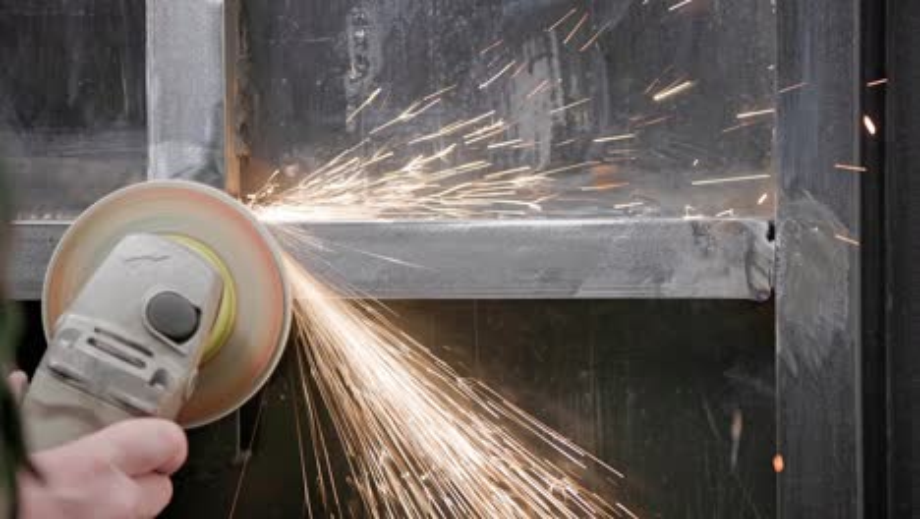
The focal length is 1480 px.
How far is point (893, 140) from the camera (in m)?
0.815
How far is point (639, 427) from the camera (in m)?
0.860
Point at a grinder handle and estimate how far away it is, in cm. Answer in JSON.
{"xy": [63, 411], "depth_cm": 69.1}
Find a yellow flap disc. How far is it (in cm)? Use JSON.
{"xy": [223, 248], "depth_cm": 76.0}
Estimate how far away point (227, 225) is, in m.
0.761
